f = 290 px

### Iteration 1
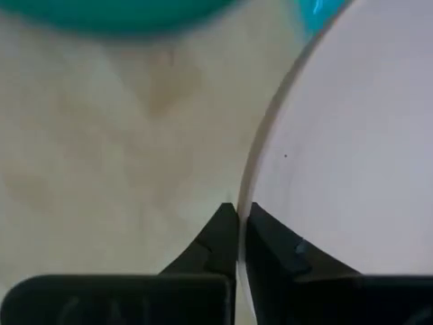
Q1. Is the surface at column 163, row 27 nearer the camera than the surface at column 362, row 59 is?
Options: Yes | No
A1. No


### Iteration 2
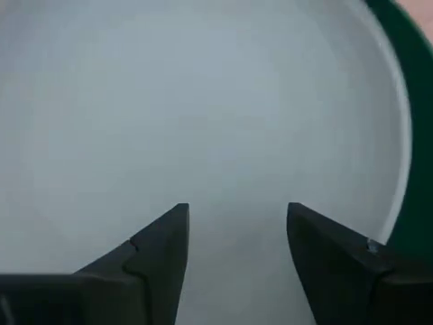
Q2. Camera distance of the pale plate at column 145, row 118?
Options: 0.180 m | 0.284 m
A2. 0.180 m

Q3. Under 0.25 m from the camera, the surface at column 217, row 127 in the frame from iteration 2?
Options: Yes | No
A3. Yes

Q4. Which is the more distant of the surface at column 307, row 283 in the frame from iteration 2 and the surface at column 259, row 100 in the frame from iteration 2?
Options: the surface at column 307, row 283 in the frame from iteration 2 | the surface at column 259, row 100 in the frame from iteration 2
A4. the surface at column 259, row 100 in the frame from iteration 2

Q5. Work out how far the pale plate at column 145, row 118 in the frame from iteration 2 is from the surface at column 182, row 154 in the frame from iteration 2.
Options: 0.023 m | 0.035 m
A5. 0.035 m

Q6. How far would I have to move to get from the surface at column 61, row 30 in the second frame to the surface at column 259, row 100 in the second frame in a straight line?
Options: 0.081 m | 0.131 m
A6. 0.131 m

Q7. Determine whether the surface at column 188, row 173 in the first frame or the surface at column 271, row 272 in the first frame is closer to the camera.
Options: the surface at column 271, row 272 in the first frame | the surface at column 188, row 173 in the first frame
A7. the surface at column 271, row 272 in the first frame

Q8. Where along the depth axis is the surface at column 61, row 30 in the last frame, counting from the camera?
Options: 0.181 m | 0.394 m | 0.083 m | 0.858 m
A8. 0.181 m

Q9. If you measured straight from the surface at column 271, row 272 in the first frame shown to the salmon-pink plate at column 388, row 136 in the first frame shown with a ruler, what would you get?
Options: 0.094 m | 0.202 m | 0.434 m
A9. 0.094 m

